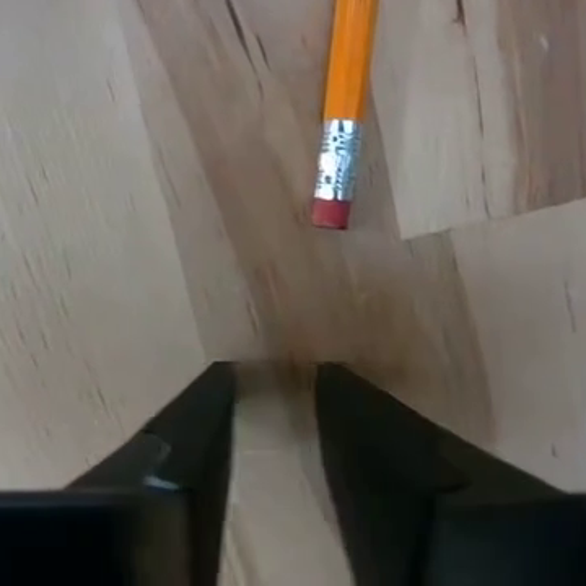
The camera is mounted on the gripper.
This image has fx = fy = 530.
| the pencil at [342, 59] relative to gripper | 0.4 in to the right, 2.5 in up, 0.4 in forward |
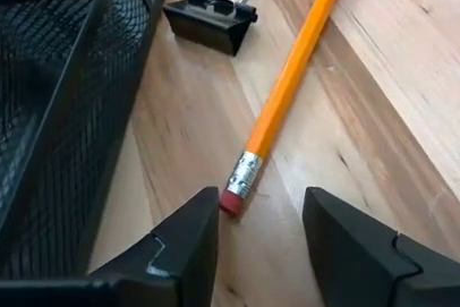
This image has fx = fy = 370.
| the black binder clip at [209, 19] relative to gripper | 0.8 in to the left, 2.0 in up, 2.0 in forward |
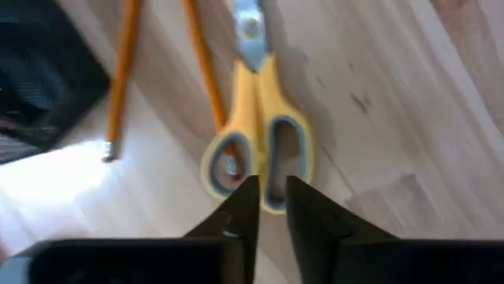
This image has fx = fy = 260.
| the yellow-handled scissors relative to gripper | 0.2 in to the left, 0.9 in up, 2.1 in forward |
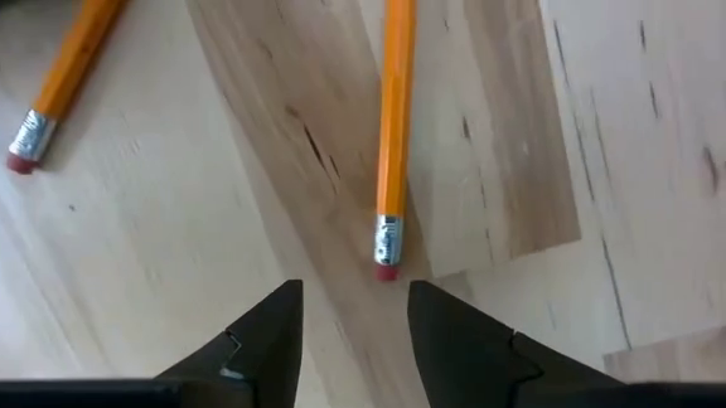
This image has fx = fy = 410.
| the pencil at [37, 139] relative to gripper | 3.7 in to the left, 1.6 in up, 0.9 in forward |
